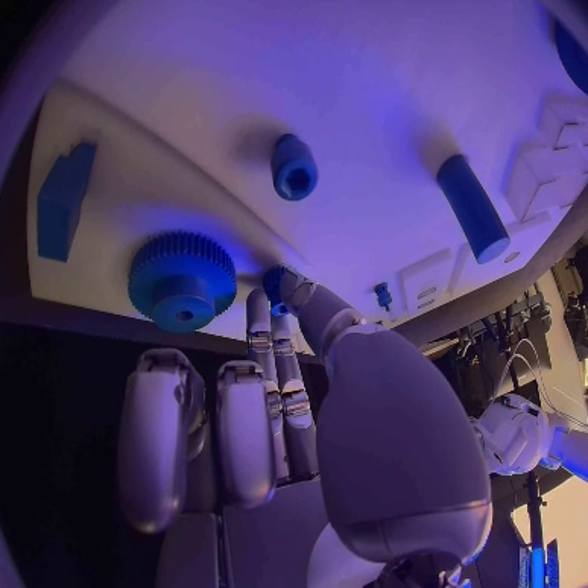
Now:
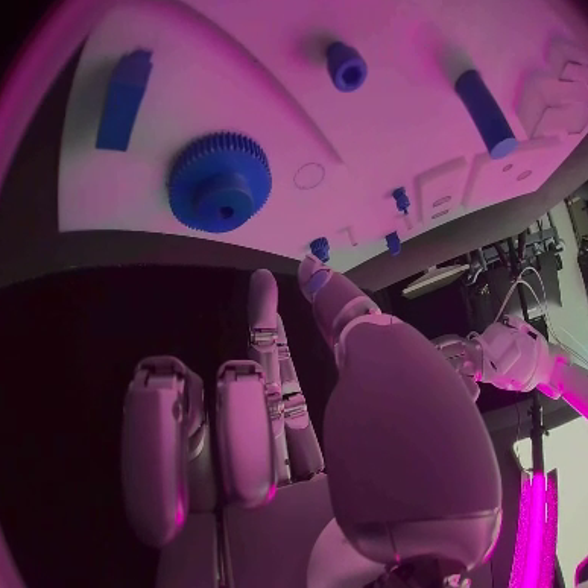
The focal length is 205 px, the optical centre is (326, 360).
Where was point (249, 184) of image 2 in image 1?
[208, 289]
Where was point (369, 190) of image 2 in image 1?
[348, 288]
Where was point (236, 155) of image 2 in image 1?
[191, 260]
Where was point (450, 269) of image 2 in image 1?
[439, 344]
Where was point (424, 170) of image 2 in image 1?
[407, 265]
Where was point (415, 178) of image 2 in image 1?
[398, 273]
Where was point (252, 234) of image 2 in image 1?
[225, 327]
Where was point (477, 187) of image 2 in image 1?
[464, 275]
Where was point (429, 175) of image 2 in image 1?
[412, 269]
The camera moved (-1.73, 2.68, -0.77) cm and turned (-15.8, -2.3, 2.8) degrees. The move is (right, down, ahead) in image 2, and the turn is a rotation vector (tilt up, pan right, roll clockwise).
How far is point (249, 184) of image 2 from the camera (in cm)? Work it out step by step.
Same point in image 1: (208, 289)
Lens distortion: too large to triangulate
Depth ≈ 9.6 cm
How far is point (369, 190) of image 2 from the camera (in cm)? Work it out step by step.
Same point in image 1: (348, 288)
Lens distortion: too large to triangulate
Depth ≈ 15.9 cm
